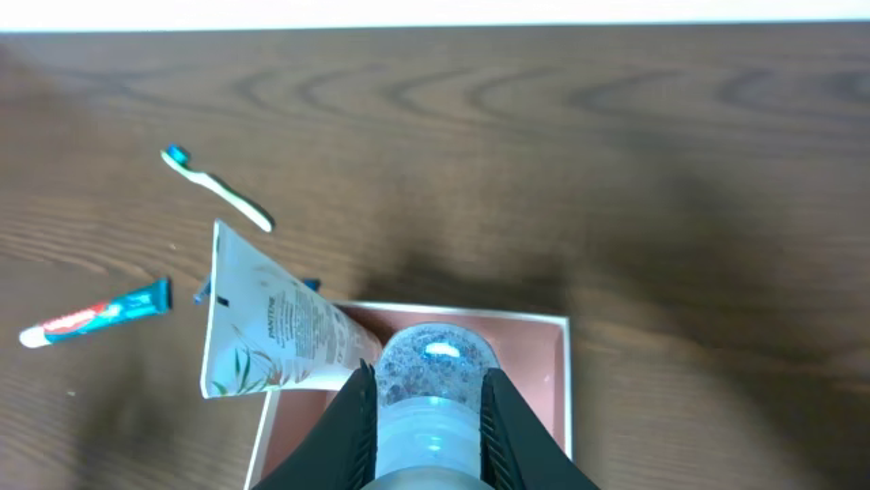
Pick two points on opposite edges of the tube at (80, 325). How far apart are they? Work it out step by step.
Actual span ≈ 15.7 cm
Edge pixels: (26, 346), (170, 293)
Apparent span = sqrt((170 - 26)^2 + (346 - 293)^2) = 153 px
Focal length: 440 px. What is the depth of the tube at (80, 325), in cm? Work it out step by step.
Distance = focal length * actual span / apparent span = 440 * 15.7 / 153 = 45.2 cm
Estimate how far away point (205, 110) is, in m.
0.541
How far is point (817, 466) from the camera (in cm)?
29.7
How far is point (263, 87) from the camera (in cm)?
53.8
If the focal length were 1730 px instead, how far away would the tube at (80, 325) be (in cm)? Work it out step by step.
Distance = focal length * actual span / apparent span = 1730 * 15.7 / 153 = 177.5 cm
